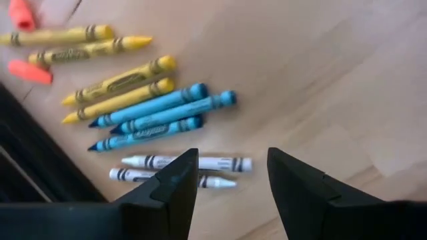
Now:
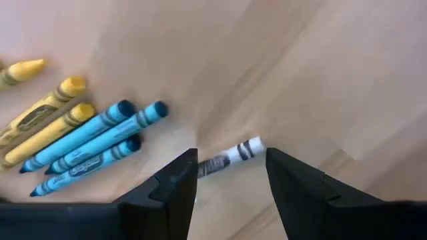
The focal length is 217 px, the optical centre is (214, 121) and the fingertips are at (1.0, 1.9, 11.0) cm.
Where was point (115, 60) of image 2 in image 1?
[207, 50]
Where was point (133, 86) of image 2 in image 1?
[215, 74]
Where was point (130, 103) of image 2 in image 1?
[206, 87]
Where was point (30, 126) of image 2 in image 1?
[117, 88]
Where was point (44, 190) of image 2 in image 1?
[104, 146]
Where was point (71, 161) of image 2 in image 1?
[139, 124]
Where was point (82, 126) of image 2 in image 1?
[161, 96]
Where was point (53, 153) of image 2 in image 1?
[127, 115]
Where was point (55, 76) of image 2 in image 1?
[154, 52]
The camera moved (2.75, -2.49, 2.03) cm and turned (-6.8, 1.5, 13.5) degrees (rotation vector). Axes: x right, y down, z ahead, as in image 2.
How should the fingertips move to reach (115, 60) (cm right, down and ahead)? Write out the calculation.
Same point in image 1: (207, 50)
Lens distortion: small
With the camera's turn undone = (207, 50) rotated by (6.8, -1.5, -13.5) degrees = (181, 25)
Parallax in x = 181 - 115 = 66 px
Pixels from centre = 181 - 214 = -33 px
Depth = (focal length * move right - pixels from centre * move ahead) / parallax = (217 * 2.75 - (-33) * 2.03) / 66 = (596.75 - (-66.99)) / 66 = 663.74 / 66 = 10.1 cm
Right of the camera = (x - centre x) * depth / focal length = (115 - 214) * 10.1 / 217 = -4.6 cm
Down from the camera = (y - centre y) * depth / focal length = (60 - 121) * 10.1 / 217 = -2.8 cm
From the fingertips = (right, down, depth) - fingertips = (-4.6, -2.8, 10.1) - (1.0, 1.9, 11.0) = (-5.6, -4.7, -0.9) cm
Between the fingers? no
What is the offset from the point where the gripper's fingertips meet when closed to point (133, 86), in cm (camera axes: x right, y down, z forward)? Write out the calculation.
Same point in image 1: (215, 74)
Lens distortion: small
With the camera's turn undone = (215, 74) rotated by (6.8, -1.5, -13.5) degrees = (195, 48)
Parallax in x = 195 - 133 = 62 px
Pixels from centre = 195 - 214 = -19 px
Depth = (focal length * move right - pixels from centre * move ahead) / parallax = (217 * 2.75 - (-19) * 2.03) / 62 = (596.75 - (-38.57)) / 62 = 635.32 / 62 = 10.2 cm
Right of the camera = (x - centre x) * depth / focal length = (133 - 214) * 10.2 / 217 = -3.8 cm
Down from the camera = (y - centre y) * depth / focal length = (86 - 121) * 10.2 / 217 = -1.6 cm
From the fingertips = (right, down, depth) - fingertips = (-3.8, -1.6, 10.2) - (1.0, 1.9, 11.0) = (-4.8, -3.5, -0.8) cm
Between the fingers? no
